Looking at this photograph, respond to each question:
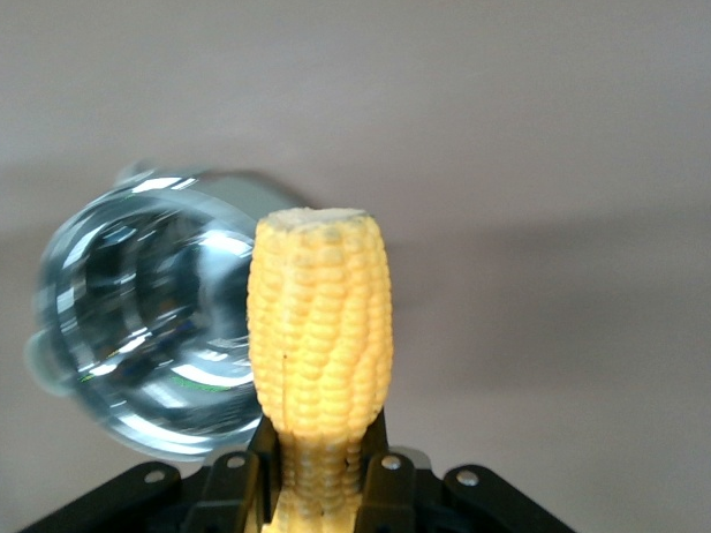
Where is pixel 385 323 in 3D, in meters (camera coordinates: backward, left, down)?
(-0.131, -0.009, 0.017)

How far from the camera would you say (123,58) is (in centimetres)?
44.5

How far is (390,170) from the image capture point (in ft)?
1.438

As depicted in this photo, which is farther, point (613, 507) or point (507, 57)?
point (613, 507)

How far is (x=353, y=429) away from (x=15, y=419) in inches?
25.80

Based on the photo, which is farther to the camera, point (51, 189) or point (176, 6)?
point (51, 189)

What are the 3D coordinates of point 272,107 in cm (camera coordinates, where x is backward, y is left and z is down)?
(-43.7, 8.1, -15.6)

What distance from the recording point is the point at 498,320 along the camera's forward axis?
459 mm

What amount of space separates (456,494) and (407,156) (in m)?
0.367

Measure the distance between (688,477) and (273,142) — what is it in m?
0.563

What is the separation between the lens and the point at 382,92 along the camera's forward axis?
42.3cm

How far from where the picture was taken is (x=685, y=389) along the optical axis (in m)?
0.452

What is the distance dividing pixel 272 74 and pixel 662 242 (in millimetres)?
405

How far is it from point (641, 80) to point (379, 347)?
1.318ft

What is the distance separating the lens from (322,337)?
0.394ft

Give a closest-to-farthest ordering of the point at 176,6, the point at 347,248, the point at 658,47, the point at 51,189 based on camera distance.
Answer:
the point at 347,248 < the point at 658,47 < the point at 176,6 < the point at 51,189

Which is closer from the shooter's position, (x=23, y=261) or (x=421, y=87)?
(x=421, y=87)

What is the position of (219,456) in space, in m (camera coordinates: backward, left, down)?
(-0.120, 0.037, 0.051)

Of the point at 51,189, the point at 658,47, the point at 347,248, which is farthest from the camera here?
the point at 51,189

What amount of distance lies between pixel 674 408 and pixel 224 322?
18.64 inches

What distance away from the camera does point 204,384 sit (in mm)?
450

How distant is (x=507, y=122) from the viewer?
0.412 m

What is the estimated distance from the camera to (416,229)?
44.8 centimetres
